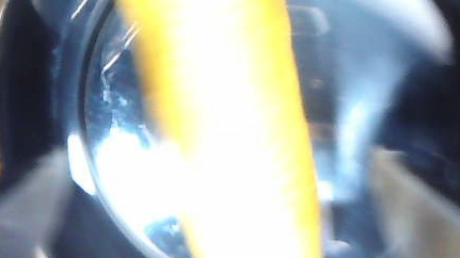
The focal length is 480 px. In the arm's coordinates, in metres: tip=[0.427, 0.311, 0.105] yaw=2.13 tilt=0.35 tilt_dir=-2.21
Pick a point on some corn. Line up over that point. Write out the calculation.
Corn: at (215, 91)
Where the gripper would land: (232, 182)
Offset right in the picture ≈ -0.003 m
Offset up in the picture ≈ 0.025 m
Picture right, in the arm's axes = (cos(yaw), sin(yaw)) = (cos(2.13), sin(2.13)) = (-0.531, 0.848)
Picture up, in the arm's axes = (-sin(yaw), cos(yaw)) = (-0.848, -0.531)
Move = offset right * picture right + offset up * picture up = -0.003 * (-0.531, 0.848) + 0.025 * (-0.848, -0.531) = (-0.020, -0.016) m
New position = tip + move = (0.427, 0.311) + (-0.020, -0.016) = (0.407, 0.295) m
Distance to move = sqrt((-0.020)^2 + (-0.016)^2) = 0.026 m
Already lined up (within 0.02 m)? 0.026 >= 0.02, so no
